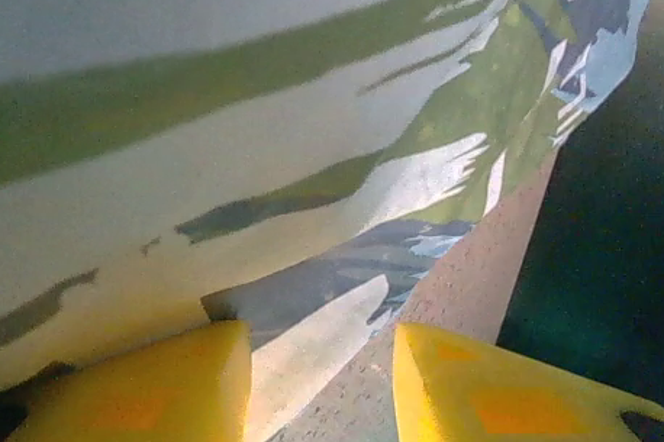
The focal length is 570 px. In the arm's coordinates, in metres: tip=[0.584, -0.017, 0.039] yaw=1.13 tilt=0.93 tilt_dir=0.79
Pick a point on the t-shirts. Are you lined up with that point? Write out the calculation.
T-shirts: pixel (212, 13)
Spot straight below the gripper: (256, 301)
Gap right in the image: about 0.000 m
Gap up in the image: about 0.057 m
Image right, in the arm's axes = (cos(yaw), sin(yaw)) = (cos(1.13), sin(1.13)) = (0.427, 0.904)
Image up, in the arm's axes = (-sin(yaw), cos(yaw)) = (-0.904, 0.427)
Move = gap right * image right + gap up * image up = 0.000 * (0.427, 0.904) + 0.057 * (-0.904, 0.427) = (-0.052, 0.024) m
Target = tip + move = (0.584, -0.017) + (-0.052, 0.024) = (0.532, 0.007) m
Distance to move = sqrt((-0.052)^2 + 0.024^2) = 0.057 m
Lined up (within 0.02 m)? 0.057 >= 0.02, so no
